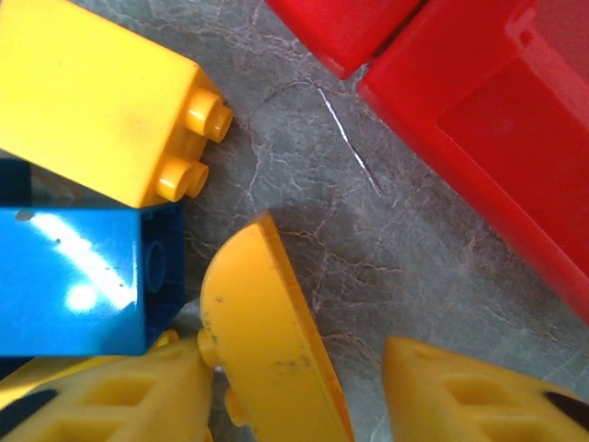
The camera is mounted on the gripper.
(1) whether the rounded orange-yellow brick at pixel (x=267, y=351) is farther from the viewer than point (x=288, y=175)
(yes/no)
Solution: No
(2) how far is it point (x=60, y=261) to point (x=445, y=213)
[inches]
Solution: 4 in
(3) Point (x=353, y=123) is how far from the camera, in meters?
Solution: 0.10 m
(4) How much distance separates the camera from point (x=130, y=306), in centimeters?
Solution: 8 cm
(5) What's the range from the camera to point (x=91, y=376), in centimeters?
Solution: 7 cm
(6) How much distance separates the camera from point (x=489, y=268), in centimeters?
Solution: 11 cm
